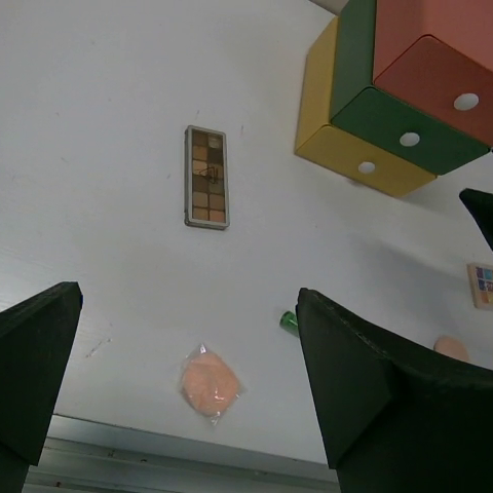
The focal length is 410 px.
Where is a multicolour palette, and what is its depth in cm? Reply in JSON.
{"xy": [486, 277], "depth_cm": 62.3}
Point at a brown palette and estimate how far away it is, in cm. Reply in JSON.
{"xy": [205, 207], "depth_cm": 47.1}
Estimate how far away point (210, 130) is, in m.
0.51
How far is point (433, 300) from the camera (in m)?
0.57
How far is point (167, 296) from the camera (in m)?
0.43
